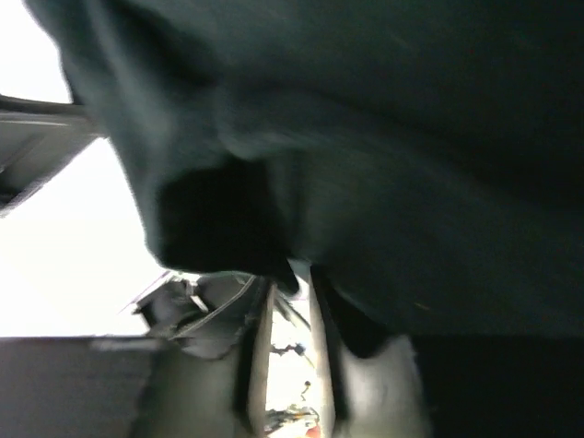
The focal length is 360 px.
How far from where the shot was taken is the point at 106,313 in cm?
82.7

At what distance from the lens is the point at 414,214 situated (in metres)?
0.08

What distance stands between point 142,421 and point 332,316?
0.06 m

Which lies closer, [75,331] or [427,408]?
[427,408]

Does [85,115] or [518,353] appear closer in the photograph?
[518,353]

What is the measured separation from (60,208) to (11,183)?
1.448ft

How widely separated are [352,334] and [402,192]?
33 millimetres

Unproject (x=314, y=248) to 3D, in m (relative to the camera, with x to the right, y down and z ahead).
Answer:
(0.007, 0.010, 0.117)

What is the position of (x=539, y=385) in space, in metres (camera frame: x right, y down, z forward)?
(0.022, 0.015, 0.031)

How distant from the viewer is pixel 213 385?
6.0 centimetres

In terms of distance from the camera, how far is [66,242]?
67.3 cm

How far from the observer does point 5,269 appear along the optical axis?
24.86 inches

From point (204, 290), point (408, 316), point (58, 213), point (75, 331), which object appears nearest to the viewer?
point (408, 316)

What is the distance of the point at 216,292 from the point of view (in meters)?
0.51

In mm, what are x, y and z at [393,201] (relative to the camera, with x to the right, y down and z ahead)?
(23, -4, 81)

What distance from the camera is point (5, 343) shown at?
3.4cm

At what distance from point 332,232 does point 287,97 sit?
4.0 cm

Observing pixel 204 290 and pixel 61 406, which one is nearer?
pixel 61 406

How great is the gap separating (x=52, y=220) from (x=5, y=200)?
0.45m

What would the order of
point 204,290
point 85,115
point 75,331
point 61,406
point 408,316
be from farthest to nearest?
point 75,331
point 204,290
point 85,115
point 408,316
point 61,406

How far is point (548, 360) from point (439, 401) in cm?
1.1

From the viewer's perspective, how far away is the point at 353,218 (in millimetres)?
94

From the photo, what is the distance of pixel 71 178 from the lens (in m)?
0.60
